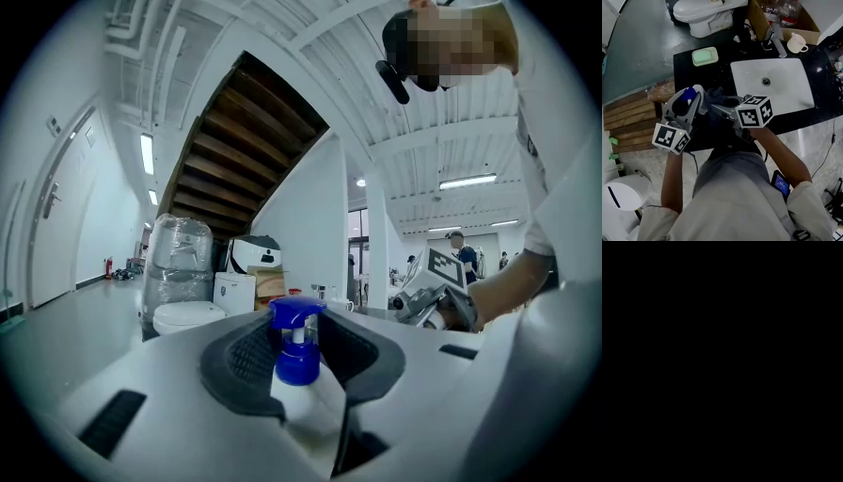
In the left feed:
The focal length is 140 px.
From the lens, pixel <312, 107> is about 1.28 metres away.
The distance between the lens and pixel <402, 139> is 1.48 metres.
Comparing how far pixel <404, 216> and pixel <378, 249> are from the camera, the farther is pixel <404, 216>.
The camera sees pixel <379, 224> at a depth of 1.82 metres.
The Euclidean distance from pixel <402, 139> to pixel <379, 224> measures 1.25 metres.
